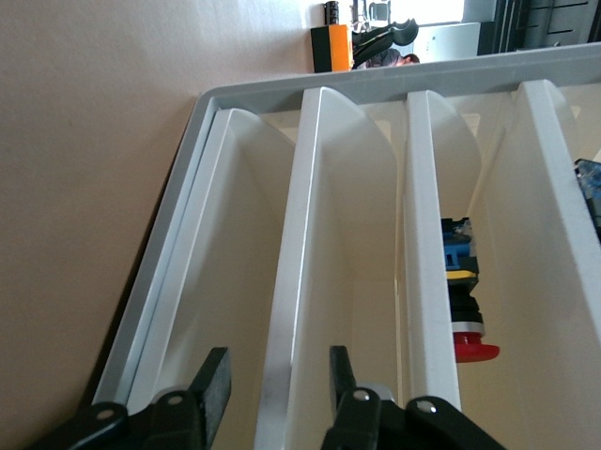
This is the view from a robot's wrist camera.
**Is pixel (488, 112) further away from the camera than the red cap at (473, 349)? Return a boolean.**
True

